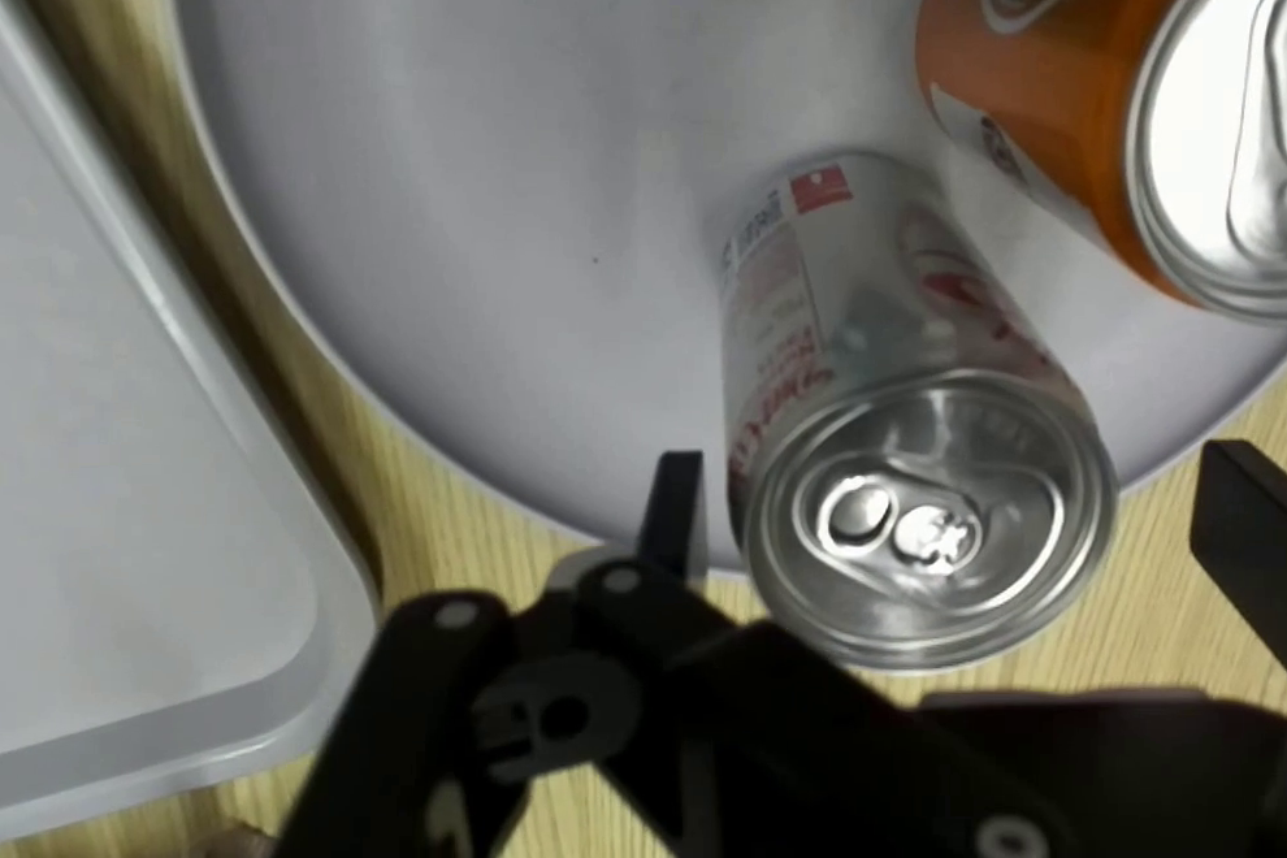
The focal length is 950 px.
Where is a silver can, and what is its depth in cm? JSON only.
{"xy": [901, 417], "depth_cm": 12.8}
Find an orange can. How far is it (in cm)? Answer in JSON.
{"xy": [1066, 90], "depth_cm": 12.7}
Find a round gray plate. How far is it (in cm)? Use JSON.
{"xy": [492, 222], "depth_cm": 21.8}
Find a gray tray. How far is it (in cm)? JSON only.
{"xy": [91, 378], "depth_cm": 22.8}
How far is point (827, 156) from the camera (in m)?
0.217
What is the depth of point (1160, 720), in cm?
9.0
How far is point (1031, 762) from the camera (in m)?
0.085
